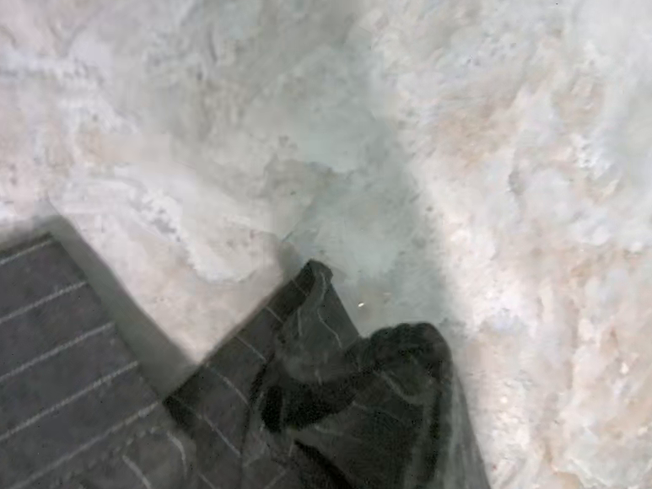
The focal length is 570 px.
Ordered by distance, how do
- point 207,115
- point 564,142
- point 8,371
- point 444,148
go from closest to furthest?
point 8,371 < point 207,115 < point 444,148 < point 564,142

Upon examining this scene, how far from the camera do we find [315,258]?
0.186 meters

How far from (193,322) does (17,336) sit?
0.142 ft

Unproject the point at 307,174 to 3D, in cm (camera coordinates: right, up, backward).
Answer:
(-0.5, 1.9, -18.1)

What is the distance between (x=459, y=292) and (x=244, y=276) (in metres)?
0.089

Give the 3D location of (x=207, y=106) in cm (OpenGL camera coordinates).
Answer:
(-3.1, 3.4, -16.4)

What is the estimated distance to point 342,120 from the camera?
184mm

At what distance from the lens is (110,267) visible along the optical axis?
0.158m

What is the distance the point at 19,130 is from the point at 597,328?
0.252 meters

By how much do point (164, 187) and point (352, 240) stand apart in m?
0.062

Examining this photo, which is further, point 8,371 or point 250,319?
point 250,319

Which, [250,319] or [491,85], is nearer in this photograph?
[250,319]

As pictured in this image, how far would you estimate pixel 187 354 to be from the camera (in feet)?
0.561

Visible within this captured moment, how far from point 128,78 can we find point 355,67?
6.6cm

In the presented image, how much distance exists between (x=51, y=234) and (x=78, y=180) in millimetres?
14

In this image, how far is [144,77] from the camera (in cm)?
15.5

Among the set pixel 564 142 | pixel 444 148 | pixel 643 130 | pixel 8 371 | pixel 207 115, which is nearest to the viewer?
pixel 8 371

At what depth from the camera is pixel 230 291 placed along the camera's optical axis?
6.88 inches

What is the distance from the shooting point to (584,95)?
23.7 cm

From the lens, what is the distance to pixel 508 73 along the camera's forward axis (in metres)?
0.214

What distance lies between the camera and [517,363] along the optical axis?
245 mm

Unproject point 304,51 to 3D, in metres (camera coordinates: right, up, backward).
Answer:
(-0.005, 0.052, -0.174)

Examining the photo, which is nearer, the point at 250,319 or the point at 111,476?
the point at 111,476
